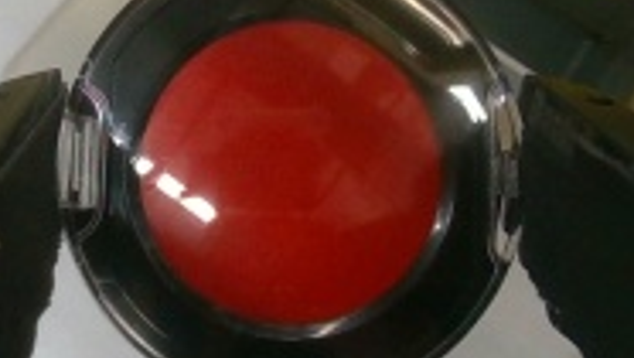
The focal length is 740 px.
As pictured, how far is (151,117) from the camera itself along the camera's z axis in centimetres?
8.8

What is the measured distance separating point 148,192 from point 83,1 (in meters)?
0.069

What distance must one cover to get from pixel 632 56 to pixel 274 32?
170 millimetres

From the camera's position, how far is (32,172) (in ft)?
0.253

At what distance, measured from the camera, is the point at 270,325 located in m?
0.089

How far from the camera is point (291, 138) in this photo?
0.088 meters

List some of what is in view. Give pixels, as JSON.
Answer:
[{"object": "clear lid", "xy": [294, 175]}]

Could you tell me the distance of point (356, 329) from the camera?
3.53 inches

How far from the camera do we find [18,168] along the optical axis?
0.240 feet

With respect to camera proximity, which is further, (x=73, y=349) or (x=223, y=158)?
(x=73, y=349)

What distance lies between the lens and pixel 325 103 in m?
0.088

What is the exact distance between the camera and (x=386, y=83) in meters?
0.088

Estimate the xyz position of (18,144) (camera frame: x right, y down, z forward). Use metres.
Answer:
(-0.031, -0.003, 0.074)

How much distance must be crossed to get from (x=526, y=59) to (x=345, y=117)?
173mm

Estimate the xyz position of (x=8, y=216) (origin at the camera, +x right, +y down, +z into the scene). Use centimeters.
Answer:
(-3.1, 0.4, 7.2)

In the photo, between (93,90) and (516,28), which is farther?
(516,28)

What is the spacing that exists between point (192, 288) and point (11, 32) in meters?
0.190

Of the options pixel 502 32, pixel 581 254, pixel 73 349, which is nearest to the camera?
pixel 581 254
